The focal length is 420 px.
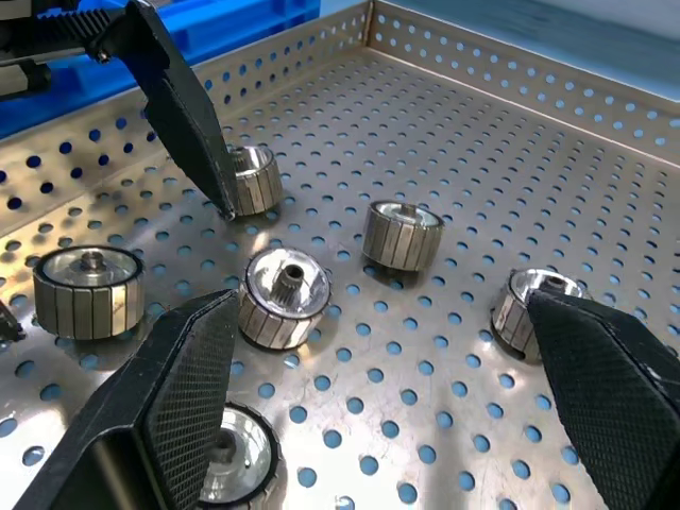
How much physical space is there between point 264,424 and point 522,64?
349mm

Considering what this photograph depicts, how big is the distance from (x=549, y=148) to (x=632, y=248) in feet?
0.345

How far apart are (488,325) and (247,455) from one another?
0.404 ft

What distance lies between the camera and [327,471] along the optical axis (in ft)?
0.460

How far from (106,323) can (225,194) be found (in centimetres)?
6.2

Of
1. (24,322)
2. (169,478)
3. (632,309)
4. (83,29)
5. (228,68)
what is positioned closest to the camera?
(169,478)

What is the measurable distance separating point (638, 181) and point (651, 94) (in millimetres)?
76

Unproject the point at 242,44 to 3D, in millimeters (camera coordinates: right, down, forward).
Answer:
(-63, -146, 283)

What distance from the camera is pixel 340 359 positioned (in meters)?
0.172

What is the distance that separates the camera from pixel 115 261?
15.7cm

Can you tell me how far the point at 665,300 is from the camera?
21.5cm

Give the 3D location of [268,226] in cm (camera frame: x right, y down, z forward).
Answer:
(-3.5, -1.6, 21.9)

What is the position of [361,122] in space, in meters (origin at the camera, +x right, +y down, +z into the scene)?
(0.019, -0.097, 0.301)

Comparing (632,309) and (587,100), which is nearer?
(632,309)

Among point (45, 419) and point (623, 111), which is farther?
point (623, 111)

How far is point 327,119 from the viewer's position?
0.298m

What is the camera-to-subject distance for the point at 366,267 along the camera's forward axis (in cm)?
20.8

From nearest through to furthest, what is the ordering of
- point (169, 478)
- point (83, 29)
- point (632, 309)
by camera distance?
1. point (169, 478)
2. point (83, 29)
3. point (632, 309)

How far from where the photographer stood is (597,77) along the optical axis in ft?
1.053

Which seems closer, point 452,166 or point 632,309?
point 632,309

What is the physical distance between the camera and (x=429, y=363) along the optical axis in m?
0.174

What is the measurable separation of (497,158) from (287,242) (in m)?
0.170

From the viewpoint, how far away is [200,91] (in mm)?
145
